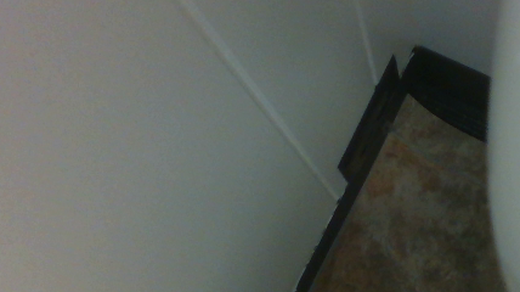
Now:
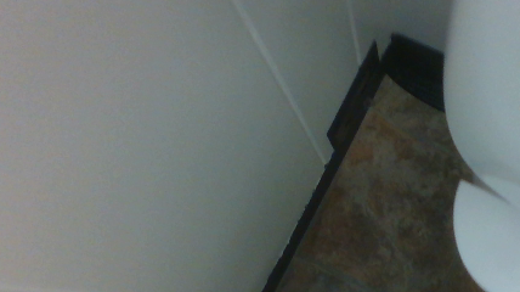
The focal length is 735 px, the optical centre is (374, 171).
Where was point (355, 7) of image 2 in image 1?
[367, 18]
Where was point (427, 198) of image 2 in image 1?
[456, 236]
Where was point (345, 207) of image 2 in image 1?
[362, 247]
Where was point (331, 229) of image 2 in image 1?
[345, 272]
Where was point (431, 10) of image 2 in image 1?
[460, 19]
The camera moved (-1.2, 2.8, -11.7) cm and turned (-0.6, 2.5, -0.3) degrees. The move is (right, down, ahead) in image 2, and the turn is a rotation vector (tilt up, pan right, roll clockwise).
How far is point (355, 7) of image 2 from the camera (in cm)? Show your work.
Same point in image 1: (367, 18)
Lens distortion: small
With the camera's turn undone = (367, 18) rotated by (0.6, -2.5, 0.3) degrees = (336, 10)
Disparity in x = 336 − 355 = -19 px
Pixels from centre = 336 − 374 = -38 px
Depth = (focal length × move right − pixels from centre × move ahead) / disparity = (735 × (-1.2) − (-38) × (-11.7)) / (-19) = (-882 − 444.6) / (-19) = -1326.6 / (-19) = 69.8 cm
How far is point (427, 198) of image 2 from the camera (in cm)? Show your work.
Same point in image 1: (456, 236)
Lens distortion: small
With the camera's turn undone = (456, 236) rotated by (0.6, -2.5, 0.3) degrees = (423, 228)
Disparity in y = 228 − 198 = 30 px
Pixels from centre = 228 − 171 = 57 px
Depth = (focal length × move down − pixels from centre × move ahead) / disparity = (735 × 2.8 − 57 × (-11.7)) / 30 = (2058 − (-666.9)) / 30 = 2724.9 / 30 = 90.8 cm
